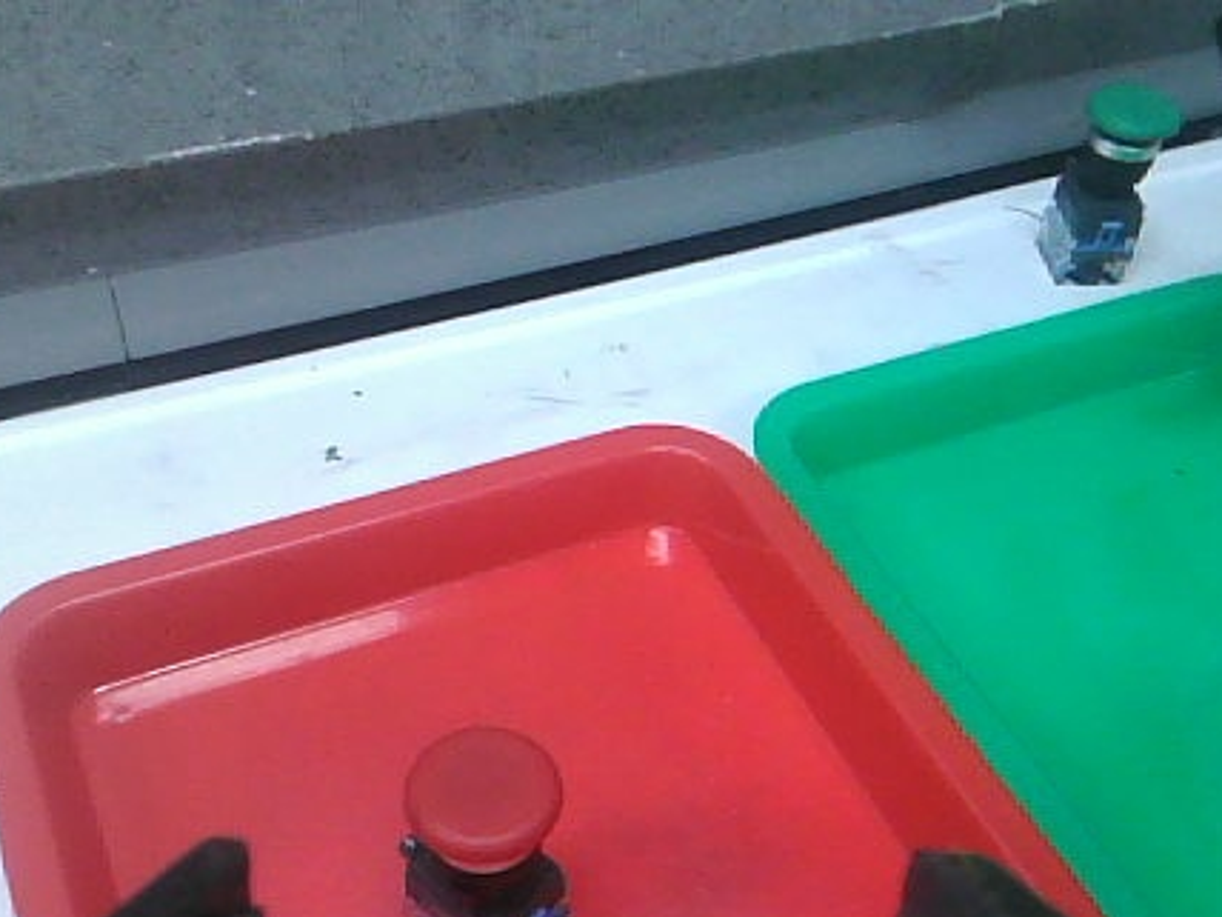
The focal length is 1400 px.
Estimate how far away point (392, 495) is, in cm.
46.4
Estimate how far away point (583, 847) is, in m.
0.413
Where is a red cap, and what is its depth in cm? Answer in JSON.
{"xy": [481, 792], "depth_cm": 33.4}
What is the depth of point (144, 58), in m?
0.512
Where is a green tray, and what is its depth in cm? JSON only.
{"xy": [1180, 541], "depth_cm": 51.5}
